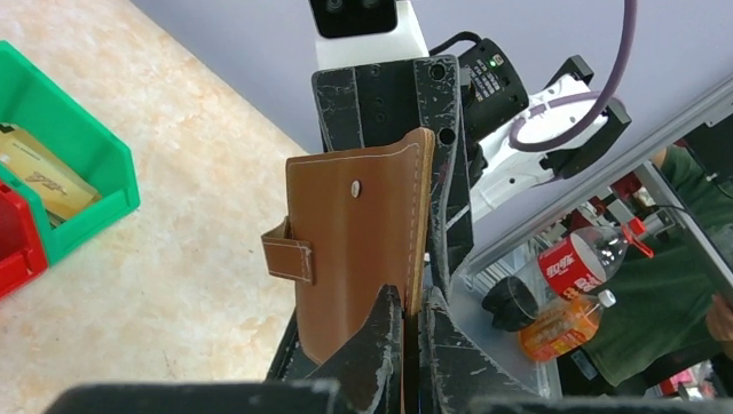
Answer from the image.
Q: Depth of pixel x=688, y=80 from the viewer? I need it in mm. Tell me briefly.
A: 761 millimeters from the camera.
Q: What is the distance between the camera and pixel x=134, y=300? I need it in mm. Tell me briefly.
A: 503 millimeters or so.
Q: Seen from the camera, which is farther off, pixel x=173, y=230 or pixel x=275, y=62? Tell me briefly.
A: Probably pixel x=275, y=62.
Q: Depth to pixel x=414, y=311, please. I need it in mm. Answer in a sentence.
A: The camera is 124 millimeters from pixel x=414, y=311.
